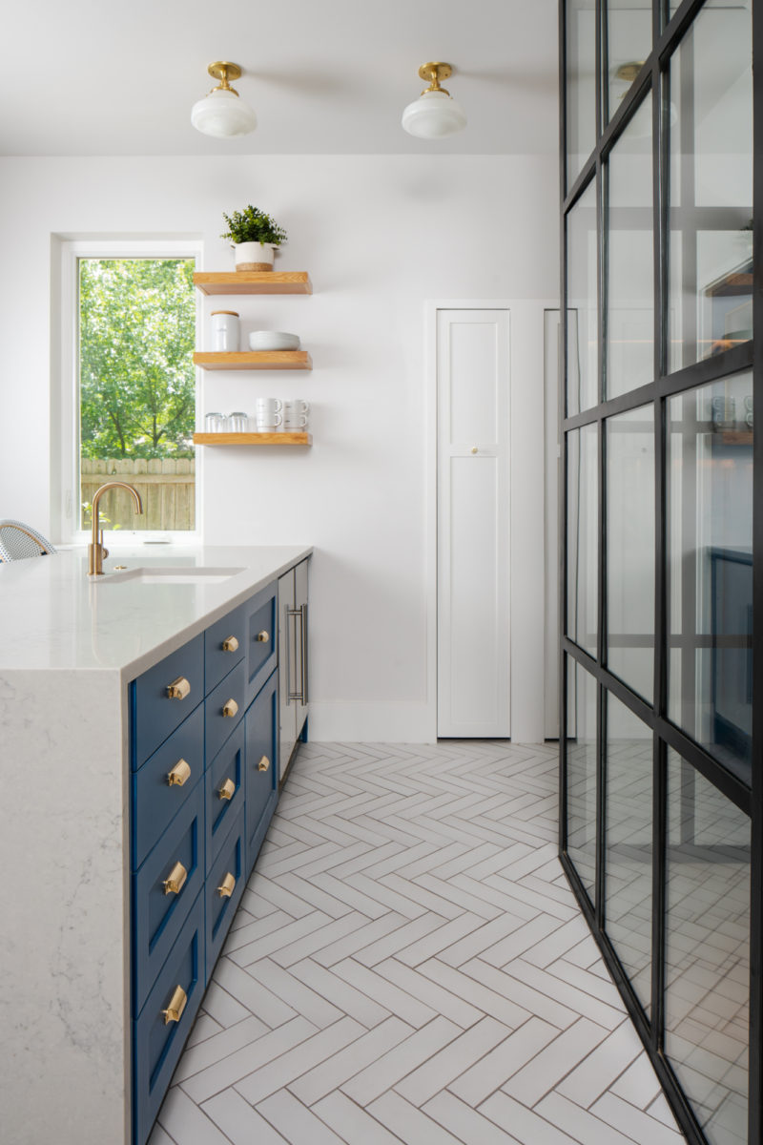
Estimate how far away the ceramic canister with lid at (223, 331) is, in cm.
341.0
